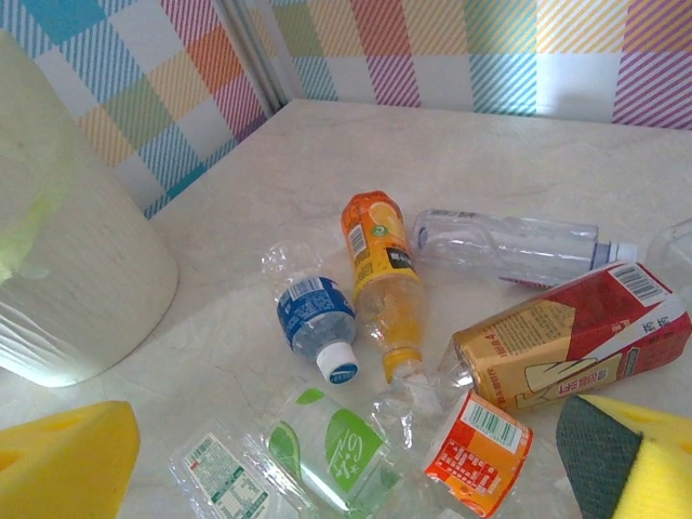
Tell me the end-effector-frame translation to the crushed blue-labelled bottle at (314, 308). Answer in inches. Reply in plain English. Move the gripper 1.0 inches left, 4.8 inches down and 9.3 inches forward.
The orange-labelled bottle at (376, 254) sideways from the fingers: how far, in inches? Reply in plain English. 1.1 inches right or so.
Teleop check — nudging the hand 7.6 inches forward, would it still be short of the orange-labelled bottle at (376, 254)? yep
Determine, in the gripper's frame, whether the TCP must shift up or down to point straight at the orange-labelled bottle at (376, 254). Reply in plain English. To aim directly at the orange-labelled bottle at (376, 254), the end effector must shift, in its own frame, down.
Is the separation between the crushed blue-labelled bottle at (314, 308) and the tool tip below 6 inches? nope
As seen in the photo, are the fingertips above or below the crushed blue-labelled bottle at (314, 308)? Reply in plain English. In the photo, the fingertips are below the crushed blue-labelled bottle at (314, 308).
